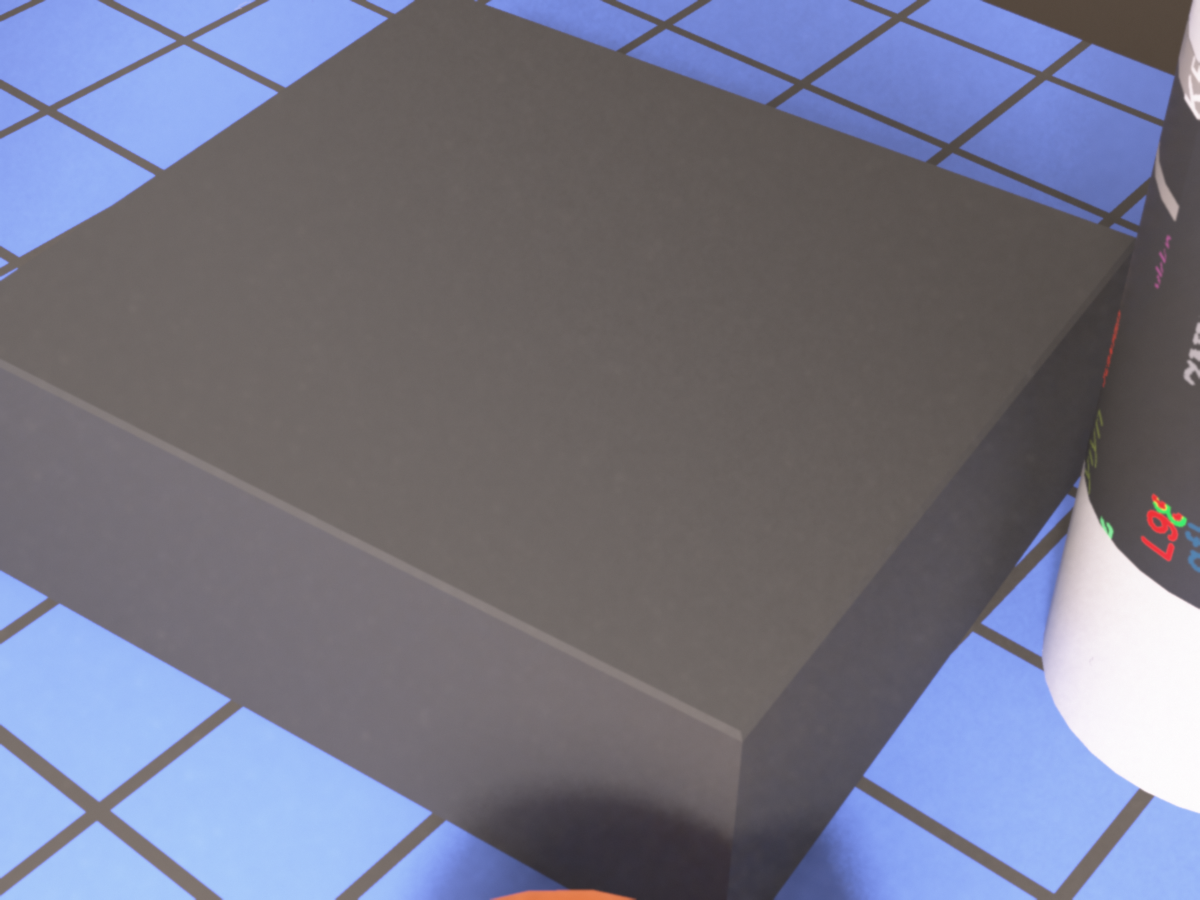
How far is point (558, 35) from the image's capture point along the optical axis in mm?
378

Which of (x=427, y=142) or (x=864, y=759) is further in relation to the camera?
(x=427, y=142)

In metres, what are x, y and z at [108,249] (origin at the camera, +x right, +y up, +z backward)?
(-0.078, 0.032, -0.327)

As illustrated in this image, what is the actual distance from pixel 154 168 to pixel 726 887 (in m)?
0.23

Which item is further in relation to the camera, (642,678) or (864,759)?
(864,759)

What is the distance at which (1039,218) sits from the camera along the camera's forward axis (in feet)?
1.11

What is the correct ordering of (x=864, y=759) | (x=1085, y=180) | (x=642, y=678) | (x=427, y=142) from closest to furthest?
(x=642, y=678), (x=864, y=759), (x=427, y=142), (x=1085, y=180)

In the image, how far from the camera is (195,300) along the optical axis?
1.041 feet

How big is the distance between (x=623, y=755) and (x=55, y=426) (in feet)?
0.33

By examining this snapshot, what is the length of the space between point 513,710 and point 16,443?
0.09 m

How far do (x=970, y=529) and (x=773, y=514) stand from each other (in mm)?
43

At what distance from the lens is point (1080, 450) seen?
14.09 inches

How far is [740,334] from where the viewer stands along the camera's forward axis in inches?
12.33

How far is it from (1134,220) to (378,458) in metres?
0.20

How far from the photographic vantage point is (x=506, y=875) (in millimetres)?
300

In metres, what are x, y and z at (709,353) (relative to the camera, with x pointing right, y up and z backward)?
(0.017, 0.015, -0.310)

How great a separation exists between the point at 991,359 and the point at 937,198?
42 mm

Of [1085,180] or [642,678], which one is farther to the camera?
[1085,180]

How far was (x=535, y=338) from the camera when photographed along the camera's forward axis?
0.31 m

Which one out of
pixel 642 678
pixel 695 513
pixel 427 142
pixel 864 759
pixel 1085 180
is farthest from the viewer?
pixel 1085 180

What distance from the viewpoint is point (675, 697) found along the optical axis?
0.26 m

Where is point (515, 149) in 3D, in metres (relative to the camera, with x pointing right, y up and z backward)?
(-0.014, 0.051, -0.350)

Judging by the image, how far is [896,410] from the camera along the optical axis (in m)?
0.30
